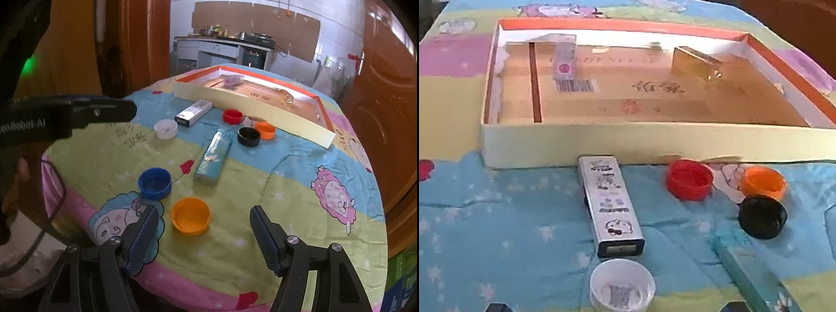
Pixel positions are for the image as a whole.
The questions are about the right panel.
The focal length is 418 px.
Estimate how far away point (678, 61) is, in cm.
42.5
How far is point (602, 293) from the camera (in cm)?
19.4
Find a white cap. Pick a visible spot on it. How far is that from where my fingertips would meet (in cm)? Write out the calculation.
Where the fingertips would meet: at (620, 311), depth ≈ 13.1 cm
White cap: at (622, 289), depth ≈ 19.9 cm
Forward = object depth − fingertip depth = 19.9 − 13.1 = 6.8 cm
Right of the fingertips ≈ 0.2 cm
Down from the fingertips ≈ 0.7 cm
Total distance = √(forward² + right² + down²) = √(6.8² + 0.2² + 0.7²) = 6.8 cm
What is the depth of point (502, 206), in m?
0.235
